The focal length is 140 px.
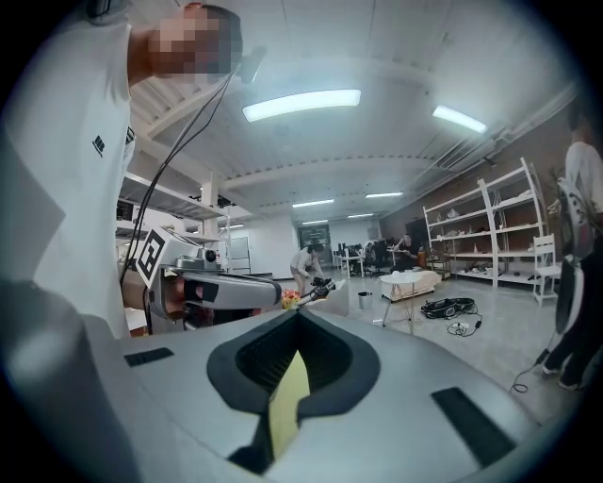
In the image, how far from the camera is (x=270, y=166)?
2847 mm

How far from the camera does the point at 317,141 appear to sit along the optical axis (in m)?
2.194

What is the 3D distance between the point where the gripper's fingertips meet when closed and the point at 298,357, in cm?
44.8

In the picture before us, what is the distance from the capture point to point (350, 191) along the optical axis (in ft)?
14.633

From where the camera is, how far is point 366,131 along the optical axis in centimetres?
193.7

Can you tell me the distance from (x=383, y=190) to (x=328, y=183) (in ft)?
7.260

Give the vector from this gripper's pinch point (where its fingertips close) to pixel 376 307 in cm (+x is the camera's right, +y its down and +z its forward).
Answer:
(143.7, 120.4, 217.3)

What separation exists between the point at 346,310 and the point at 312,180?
3147 millimetres

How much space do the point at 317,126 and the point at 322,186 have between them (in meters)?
2.178

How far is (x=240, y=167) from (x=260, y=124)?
3.930ft

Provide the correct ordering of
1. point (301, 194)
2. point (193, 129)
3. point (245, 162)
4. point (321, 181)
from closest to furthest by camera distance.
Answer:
point (193, 129), point (245, 162), point (321, 181), point (301, 194)

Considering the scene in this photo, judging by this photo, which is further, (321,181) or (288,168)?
(321,181)

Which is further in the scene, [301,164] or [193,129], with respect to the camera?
[301,164]

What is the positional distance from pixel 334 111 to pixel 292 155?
1.168 m

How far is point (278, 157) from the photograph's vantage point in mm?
2561

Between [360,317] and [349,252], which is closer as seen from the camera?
[360,317]

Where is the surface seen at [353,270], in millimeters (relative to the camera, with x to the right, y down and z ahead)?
(2074, 1183, 5092)

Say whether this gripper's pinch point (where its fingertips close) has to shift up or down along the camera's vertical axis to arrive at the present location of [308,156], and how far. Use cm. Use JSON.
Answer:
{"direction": "up", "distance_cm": 171.9}

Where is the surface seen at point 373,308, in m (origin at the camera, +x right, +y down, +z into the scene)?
(1.369, 1.267, 2.276)

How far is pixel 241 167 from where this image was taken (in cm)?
271.0

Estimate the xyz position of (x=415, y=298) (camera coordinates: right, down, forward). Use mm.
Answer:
(2231, 1136, 2132)

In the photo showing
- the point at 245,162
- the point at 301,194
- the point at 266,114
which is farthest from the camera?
the point at 301,194

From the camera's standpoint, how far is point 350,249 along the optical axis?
498.6 cm

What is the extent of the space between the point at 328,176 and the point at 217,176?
266.2 cm

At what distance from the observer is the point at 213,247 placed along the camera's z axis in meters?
2.307

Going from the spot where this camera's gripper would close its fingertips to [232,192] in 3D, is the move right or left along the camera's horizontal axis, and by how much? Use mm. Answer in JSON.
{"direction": "left", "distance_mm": 1702}

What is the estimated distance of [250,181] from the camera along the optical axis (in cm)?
300.1
